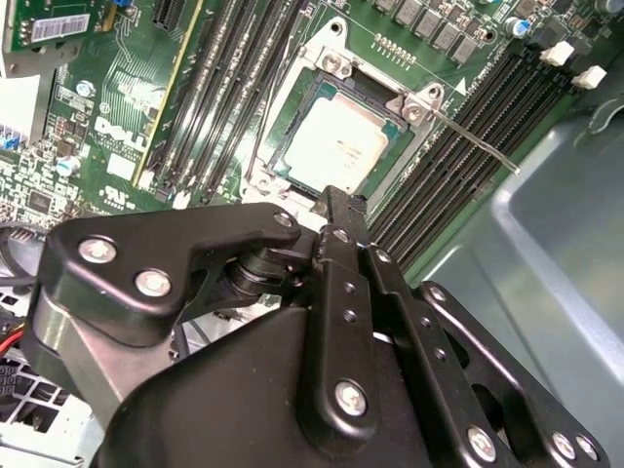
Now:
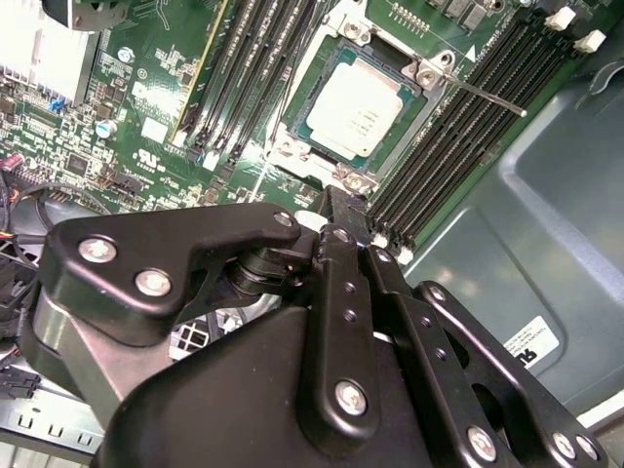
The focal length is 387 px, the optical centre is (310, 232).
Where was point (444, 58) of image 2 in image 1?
[432, 92]
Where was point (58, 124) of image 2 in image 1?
[16, 160]
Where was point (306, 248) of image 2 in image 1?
on the gripper
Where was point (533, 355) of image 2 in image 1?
hidden
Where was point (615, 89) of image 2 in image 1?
[617, 128]
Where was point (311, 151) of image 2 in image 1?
[290, 189]
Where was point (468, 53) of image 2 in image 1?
[458, 86]
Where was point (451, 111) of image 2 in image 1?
[441, 147]
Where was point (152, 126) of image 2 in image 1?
[118, 162]
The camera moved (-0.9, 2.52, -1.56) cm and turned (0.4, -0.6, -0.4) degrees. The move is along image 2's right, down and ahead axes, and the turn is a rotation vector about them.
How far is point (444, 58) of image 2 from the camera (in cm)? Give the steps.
Same point in image 1: (432, 92)
Lens distortion: small
Without the rotation = (432, 92) rotated by (-0.4, 0.6, 0.4) degrees = (437, 95)
Parallax in y = 95 - 58 = 37 px
Pixels from centre = 95 - 232 = -137 px
Depth = (focal length × move down - pixels from centre × move ahead) / parallax = (387 × 2.52 - (-137) × (-1.56)) / 37 = (975.24 - 213.72) / 37 = 761.52 / 37 = 20.6 cm
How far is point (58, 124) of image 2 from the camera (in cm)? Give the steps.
Same point in image 1: (16, 160)
Lens distortion: small
Without the rotation = (16, 160) rotated by (-0.4, 0.6, 0.4) degrees = (23, 161)
Parallax in y = 161 - 124 = 37 px
Pixels from centre = 161 - 232 = -71 px
Depth = (focal length × move down - pixels from centre × move ahead) / parallax = (387 × 2.52 - (-71) × (-1.56)) / 37 = (975.24 - 110.76) / 37 = 864.48 / 37 = 23.4 cm
